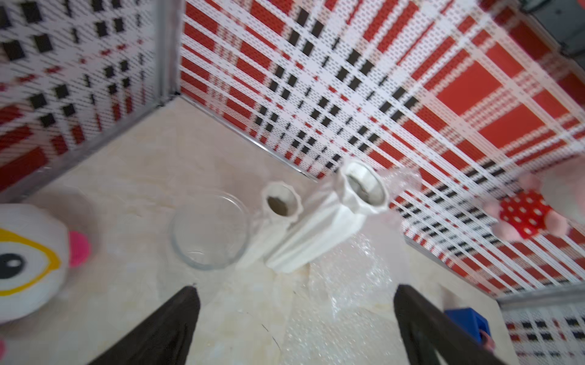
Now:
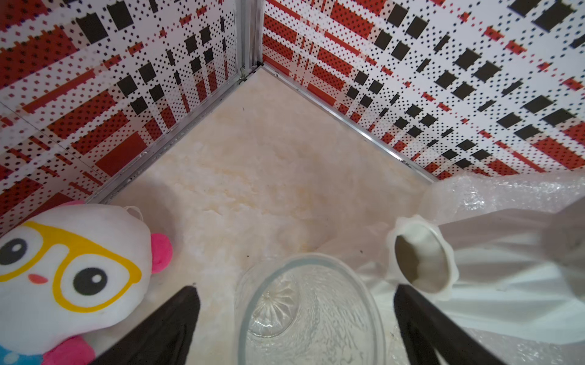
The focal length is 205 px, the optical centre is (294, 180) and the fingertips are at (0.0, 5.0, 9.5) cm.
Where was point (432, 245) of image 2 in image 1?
[291, 198]
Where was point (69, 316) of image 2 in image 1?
out of view
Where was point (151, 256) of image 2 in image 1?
[69, 249]
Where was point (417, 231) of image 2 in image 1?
[283, 191]
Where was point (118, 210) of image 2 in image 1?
[32, 208]
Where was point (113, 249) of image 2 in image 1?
[31, 237]
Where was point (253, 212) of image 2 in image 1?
[173, 212]
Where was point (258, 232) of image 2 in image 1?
[179, 228]
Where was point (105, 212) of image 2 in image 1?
[19, 209]
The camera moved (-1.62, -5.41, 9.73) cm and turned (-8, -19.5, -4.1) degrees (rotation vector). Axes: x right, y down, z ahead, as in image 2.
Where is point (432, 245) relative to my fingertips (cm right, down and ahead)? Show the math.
Match in image 1: (291, 198)
Lens distortion: small
With the camera's turn undone = (291, 198) rotated by (8, 19.5, 4.1) degrees = (363, 172)
Shift in y = 172 − 245 = -73 px
Pixels from centre = 172 − 180 = -8 px
Depth = (focal length × move down − pixels from centre × move ahead) ÷ shift = (205 × (-5.41) − (-8) × 9.73) ÷ (-73) = (-1109.05 − (-77.84)) ÷ (-73) = -1031.21 ÷ (-73) = 14.1 cm
Right of the camera ≈ 9.5 cm
Down from the camera ≈ 4.2 cm
Offset = (right, down, depth) − fingertips = (9.5, 4.2, 14.1) − (0.0, 5.0, 9.5) = (9.5, -0.8, 4.6) cm
Between the fingers? no
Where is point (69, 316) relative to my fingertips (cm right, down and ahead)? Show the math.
Match in image 1: out of view, so can't triangulate
Estimated depth ≈ 16.2 cm
Right of the camera ≈ -17.9 cm
Down from the camera ≈ 10.1 cm
Offset = (right, down, depth) − fingertips = (-17.9, 10.1, 16.2) − (0.0, 5.0, 9.5) = (-17.9, 5.1, 6.7) cm
Between the fingers? no
